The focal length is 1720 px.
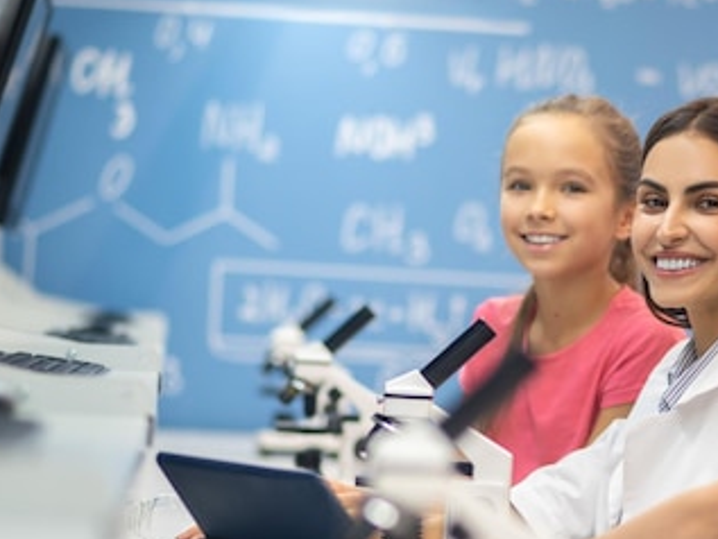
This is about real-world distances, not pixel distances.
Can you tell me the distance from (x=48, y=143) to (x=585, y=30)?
135 cm

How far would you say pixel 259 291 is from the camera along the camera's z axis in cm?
424

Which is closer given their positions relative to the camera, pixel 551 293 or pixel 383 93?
pixel 551 293

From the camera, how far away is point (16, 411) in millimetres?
1595

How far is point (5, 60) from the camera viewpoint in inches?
111

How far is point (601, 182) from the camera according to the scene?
275 cm

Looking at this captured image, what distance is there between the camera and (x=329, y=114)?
168 inches

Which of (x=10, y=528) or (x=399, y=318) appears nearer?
(x=10, y=528)

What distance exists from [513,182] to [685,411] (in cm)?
80

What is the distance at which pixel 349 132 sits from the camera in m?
4.27

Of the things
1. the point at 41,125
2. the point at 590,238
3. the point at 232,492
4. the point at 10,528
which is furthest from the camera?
the point at 41,125

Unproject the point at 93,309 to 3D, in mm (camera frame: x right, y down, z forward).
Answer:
(-635, 96, 4190)

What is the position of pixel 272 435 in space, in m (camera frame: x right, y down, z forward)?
(-0.15, 0.30, 3.09)

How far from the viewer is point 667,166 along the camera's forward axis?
2202 millimetres

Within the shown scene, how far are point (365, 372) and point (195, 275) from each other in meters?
0.48

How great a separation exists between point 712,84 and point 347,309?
107cm

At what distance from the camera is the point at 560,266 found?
2.73 m

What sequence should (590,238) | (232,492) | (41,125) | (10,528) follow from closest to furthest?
(10,528) < (232,492) < (590,238) < (41,125)

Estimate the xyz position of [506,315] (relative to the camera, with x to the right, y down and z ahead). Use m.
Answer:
(0.26, 0.08, 3.01)

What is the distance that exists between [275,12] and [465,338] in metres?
2.37

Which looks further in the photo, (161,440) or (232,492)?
(161,440)

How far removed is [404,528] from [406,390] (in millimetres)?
839

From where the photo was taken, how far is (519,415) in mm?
2720
